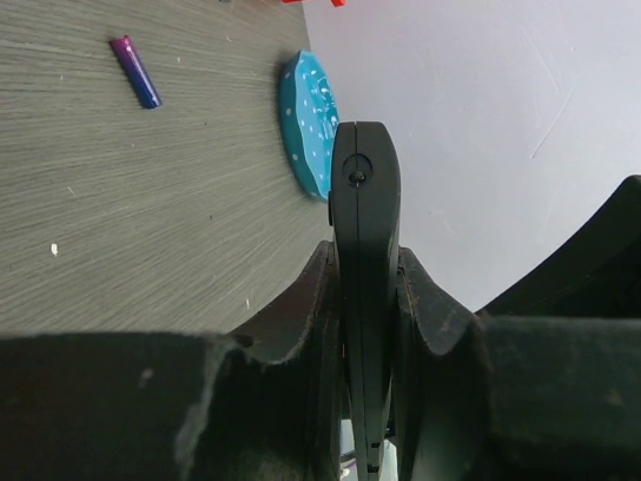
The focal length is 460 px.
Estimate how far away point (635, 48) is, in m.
0.663
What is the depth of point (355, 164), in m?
0.094
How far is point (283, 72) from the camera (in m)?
0.540
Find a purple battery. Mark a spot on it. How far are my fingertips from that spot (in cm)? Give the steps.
Where the fingertips would meet: pixel (367, 257), depth ≈ 14.9 cm
Purple battery: pixel (124, 50), depth ≈ 26.0 cm
Forward = object depth − fingertip depth = 26.0 − 14.9 = 11.1 cm
Right of the fingertips ≈ -14.1 cm
Down from the fingertips ≈ -10.4 cm
Total distance = √(forward² + right² + down²) = √(11.1² + (-14.1)² + (-10.4)²) = 20.7 cm
